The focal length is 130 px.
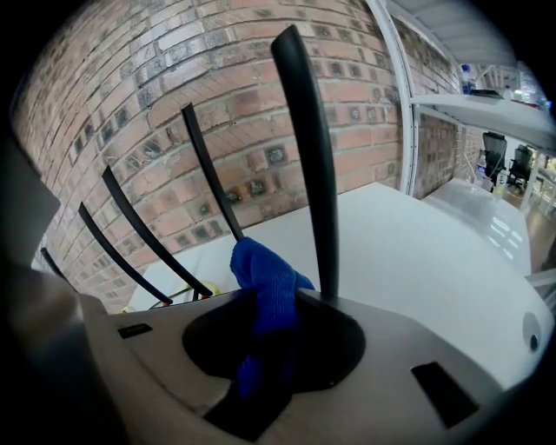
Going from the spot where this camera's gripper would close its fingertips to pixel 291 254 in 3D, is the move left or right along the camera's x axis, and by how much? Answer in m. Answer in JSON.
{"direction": "right", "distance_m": 0.032}

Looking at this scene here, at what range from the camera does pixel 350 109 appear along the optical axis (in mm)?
255

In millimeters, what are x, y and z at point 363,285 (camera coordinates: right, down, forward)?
(120, 89, 155)

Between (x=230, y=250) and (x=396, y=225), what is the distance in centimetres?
37.4

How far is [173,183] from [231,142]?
0.171 metres

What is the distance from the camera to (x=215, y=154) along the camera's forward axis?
0.841 feet

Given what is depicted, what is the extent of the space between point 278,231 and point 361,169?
0.321 m

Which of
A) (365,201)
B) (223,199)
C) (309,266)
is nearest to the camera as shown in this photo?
(223,199)

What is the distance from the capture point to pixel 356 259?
19.2 centimetres

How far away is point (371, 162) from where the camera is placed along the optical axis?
344 mm

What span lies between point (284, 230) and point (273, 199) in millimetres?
91

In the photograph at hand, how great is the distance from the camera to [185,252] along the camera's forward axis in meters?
0.344

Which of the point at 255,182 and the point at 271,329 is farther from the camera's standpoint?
the point at 255,182

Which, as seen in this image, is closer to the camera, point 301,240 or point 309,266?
point 309,266

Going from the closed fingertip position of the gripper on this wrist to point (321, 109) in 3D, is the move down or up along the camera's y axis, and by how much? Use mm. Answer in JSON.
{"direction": "up", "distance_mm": 100}

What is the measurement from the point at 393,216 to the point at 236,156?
0.377 metres

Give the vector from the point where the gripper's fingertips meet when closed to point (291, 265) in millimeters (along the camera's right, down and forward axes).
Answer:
(30, 23, 118)

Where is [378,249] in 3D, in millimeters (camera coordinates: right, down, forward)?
(173, 46, 192)

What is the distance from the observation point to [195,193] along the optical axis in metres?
0.286

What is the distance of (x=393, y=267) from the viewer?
6.21 inches

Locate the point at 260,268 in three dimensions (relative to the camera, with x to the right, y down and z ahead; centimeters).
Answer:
(-1.4, 3.6, 9.7)

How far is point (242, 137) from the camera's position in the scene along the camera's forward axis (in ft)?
0.828

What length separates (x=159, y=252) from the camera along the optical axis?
117 mm

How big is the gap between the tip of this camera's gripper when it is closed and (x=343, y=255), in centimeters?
15.4

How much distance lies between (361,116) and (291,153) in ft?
0.788

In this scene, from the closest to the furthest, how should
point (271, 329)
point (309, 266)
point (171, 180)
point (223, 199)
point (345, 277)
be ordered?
1. point (271, 329)
2. point (223, 199)
3. point (345, 277)
4. point (309, 266)
5. point (171, 180)

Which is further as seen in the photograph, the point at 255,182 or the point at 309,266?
the point at 255,182
